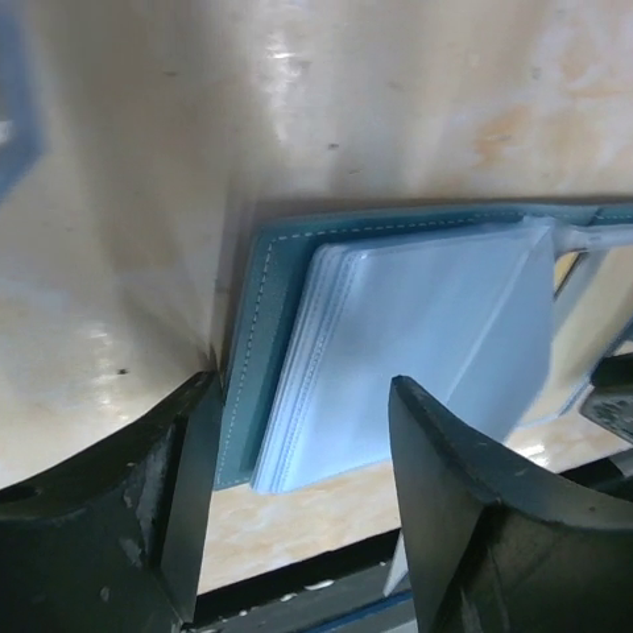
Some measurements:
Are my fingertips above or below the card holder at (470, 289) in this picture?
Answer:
Below.
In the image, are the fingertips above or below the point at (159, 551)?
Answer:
Above.
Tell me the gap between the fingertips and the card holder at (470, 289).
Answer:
Approx. 2.1 inches.
